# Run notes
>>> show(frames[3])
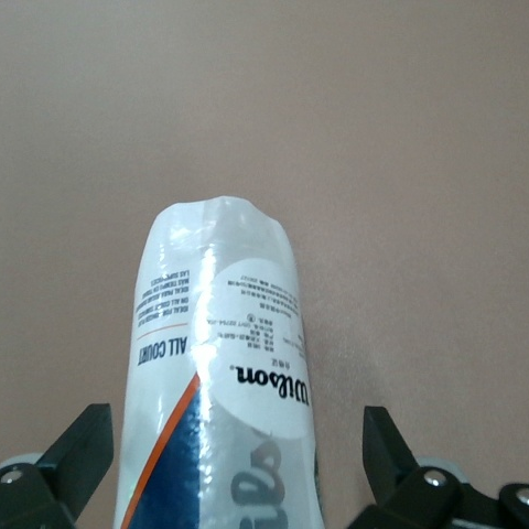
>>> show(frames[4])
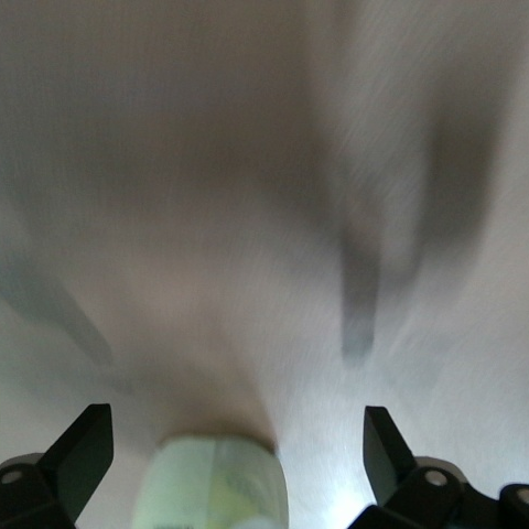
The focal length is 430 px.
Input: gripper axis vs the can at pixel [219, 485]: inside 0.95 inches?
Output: Nope
